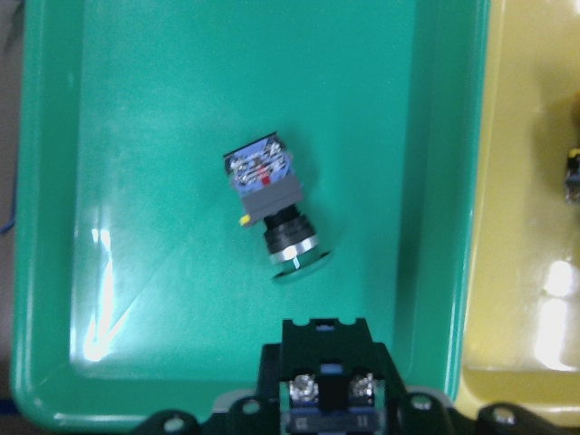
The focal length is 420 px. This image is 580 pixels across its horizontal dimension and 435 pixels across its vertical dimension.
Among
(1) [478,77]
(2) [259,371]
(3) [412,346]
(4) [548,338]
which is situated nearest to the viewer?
(2) [259,371]

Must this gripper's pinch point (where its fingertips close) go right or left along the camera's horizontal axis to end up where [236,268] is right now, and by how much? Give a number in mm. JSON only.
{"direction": "left", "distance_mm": 46}

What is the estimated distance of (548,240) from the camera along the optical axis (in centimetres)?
28.2

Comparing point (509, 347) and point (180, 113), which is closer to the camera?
point (180, 113)

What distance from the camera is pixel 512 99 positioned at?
0.27 metres

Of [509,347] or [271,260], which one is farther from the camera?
[509,347]

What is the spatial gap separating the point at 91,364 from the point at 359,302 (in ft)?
0.54

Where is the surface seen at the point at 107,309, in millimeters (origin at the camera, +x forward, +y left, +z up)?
(249, 109, -54)

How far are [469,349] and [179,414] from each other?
23.3 cm

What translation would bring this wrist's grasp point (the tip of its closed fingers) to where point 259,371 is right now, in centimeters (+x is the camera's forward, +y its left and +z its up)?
(-3.6, 2.1, 1.2)

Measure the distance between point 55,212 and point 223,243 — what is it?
9.4 cm

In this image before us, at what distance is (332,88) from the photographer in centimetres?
25.5

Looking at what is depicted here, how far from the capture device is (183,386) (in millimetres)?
253

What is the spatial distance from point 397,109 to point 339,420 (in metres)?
0.20

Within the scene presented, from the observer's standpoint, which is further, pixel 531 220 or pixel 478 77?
pixel 531 220

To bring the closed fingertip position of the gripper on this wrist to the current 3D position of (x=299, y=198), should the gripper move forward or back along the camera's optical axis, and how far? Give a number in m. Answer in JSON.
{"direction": "forward", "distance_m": 0.067}

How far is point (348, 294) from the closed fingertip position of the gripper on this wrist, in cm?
10.7

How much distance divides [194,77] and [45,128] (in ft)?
0.28

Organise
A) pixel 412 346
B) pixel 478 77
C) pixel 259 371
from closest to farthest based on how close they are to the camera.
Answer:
1. pixel 259 371
2. pixel 478 77
3. pixel 412 346

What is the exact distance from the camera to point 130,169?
0.25 m

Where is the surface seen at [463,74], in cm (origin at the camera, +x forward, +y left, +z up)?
(23.9, -9.8, 8.1)

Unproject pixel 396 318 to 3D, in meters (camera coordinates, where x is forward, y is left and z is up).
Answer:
(0.267, -0.066, -0.064)

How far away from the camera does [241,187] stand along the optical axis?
224 mm

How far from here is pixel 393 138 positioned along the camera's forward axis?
261mm

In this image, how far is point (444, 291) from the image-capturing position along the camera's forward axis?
0.25m

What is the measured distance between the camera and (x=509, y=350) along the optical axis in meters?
0.28

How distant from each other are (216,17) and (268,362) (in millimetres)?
203
